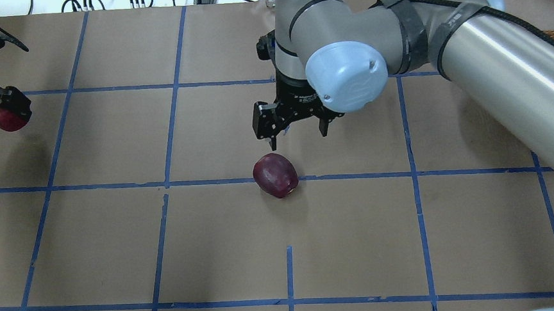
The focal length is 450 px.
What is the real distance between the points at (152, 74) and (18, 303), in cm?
53.8
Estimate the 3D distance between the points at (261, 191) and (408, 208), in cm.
28.1
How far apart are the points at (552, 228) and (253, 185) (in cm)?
55.7
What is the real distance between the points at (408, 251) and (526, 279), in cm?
20.3
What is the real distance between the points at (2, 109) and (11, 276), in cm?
31.4
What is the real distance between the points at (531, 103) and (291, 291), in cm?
53.2
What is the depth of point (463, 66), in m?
0.431
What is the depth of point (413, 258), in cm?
80.4
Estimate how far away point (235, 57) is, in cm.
101.7
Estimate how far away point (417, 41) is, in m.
0.468
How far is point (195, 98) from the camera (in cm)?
98.0
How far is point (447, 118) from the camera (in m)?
0.918
